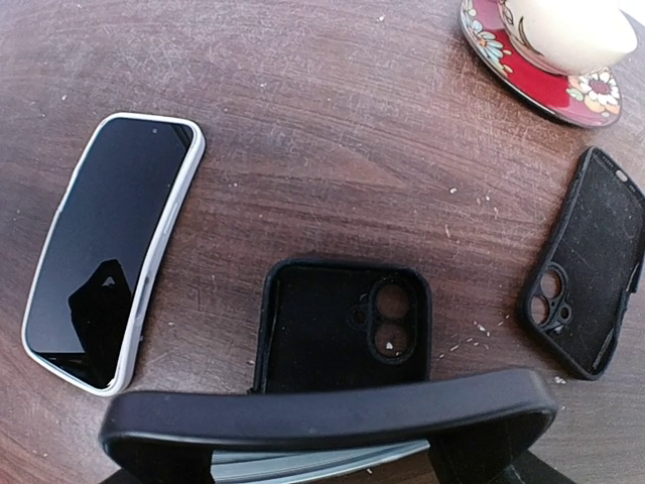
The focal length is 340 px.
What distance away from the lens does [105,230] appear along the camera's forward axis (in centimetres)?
15.1

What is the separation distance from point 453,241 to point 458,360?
6.1 centimetres

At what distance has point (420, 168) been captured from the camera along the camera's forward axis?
0.597 ft

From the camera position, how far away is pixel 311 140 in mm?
184

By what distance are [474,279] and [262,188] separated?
11.9 cm

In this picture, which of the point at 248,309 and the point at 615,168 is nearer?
the point at 248,309

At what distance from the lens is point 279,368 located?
0.144 m

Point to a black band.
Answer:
[323, 418]

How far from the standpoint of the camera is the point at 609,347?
0.147 m

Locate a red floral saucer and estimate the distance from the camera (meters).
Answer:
[534,86], 0.201 meters

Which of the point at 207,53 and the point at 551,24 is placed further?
the point at 207,53

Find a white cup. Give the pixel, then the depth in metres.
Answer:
(568, 25), 0.145 metres

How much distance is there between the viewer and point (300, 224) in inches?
6.64

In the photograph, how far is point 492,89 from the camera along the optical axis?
8.12 inches

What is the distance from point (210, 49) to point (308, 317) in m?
0.191

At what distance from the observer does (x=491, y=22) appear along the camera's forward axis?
0.721 ft

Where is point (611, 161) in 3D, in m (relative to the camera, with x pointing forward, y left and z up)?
(0.185, -0.206, 0.057)

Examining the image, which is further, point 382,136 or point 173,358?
point 382,136

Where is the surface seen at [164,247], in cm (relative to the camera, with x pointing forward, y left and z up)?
(15.6, 8.1, -0.4)

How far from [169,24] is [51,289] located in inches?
8.35
